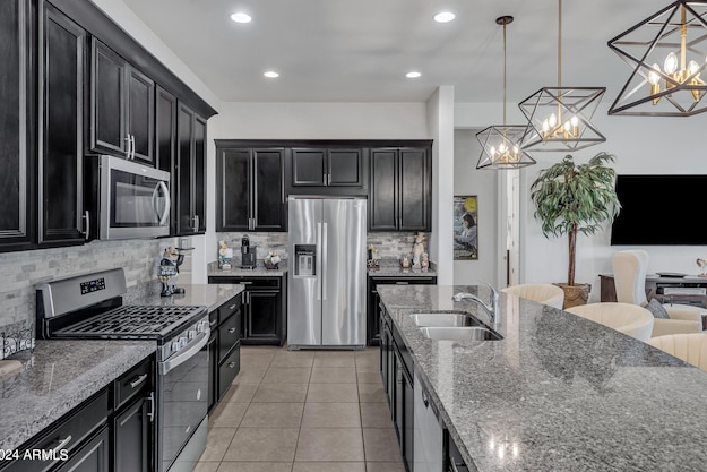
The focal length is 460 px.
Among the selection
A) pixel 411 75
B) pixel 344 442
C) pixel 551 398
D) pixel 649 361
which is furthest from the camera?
pixel 411 75

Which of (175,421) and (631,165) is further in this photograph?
(631,165)

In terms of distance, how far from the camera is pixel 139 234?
256 cm

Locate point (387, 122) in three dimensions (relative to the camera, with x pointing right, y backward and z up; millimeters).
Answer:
(423, -5714, 1412)

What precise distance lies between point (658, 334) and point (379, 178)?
3.17m

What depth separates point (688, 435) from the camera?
1169 mm

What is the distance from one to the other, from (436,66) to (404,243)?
225 cm

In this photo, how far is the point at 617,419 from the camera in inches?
49.5

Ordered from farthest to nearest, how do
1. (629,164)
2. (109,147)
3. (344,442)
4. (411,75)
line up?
1. (629,164)
2. (411,75)
3. (344,442)
4. (109,147)

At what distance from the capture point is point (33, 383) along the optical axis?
160 centimetres

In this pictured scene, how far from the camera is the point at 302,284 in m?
5.13

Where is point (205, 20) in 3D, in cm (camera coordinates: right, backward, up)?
(-111, -340, 160)

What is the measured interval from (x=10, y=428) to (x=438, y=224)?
4.40m

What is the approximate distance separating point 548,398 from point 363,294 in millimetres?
3804

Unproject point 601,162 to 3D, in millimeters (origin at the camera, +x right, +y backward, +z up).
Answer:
(2881, -5340, 855)

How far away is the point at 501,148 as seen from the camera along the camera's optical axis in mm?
3650

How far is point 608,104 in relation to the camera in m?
5.69

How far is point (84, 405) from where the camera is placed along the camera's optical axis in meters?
1.62

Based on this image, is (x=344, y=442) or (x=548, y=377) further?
(x=344, y=442)

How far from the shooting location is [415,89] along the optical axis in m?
5.14

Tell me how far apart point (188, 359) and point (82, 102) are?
4.56ft

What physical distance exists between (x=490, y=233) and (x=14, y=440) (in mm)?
7175

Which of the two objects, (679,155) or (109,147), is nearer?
(109,147)
